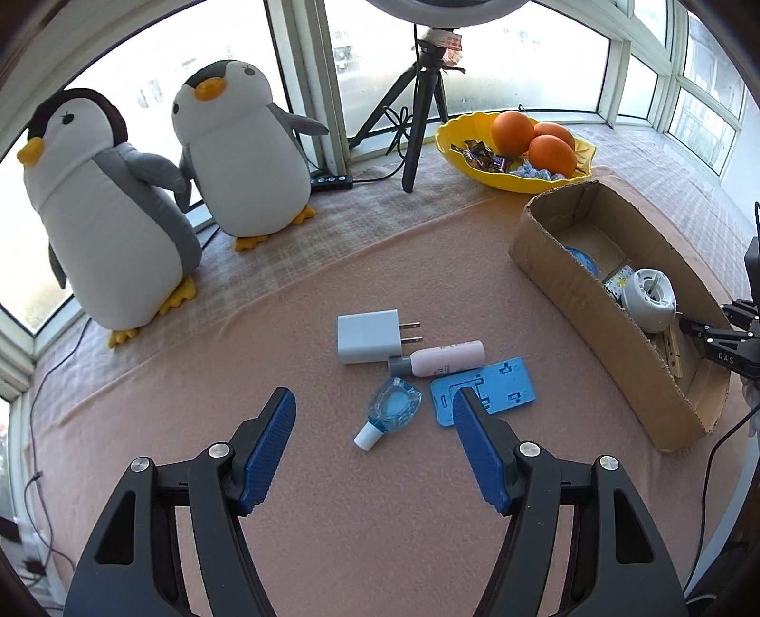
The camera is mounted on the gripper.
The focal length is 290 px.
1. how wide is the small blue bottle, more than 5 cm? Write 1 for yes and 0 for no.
0
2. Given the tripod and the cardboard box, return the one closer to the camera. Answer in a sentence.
Between the tripod and the cardboard box, the one closer to the camera is the cardboard box.
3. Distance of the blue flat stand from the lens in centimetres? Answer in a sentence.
Along the camera's viewing axis, the blue flat stand is 19.5 cm out.
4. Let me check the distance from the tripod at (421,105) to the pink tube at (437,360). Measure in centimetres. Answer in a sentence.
Going straight from the tripod to the pink tube covers 29.0 cm.
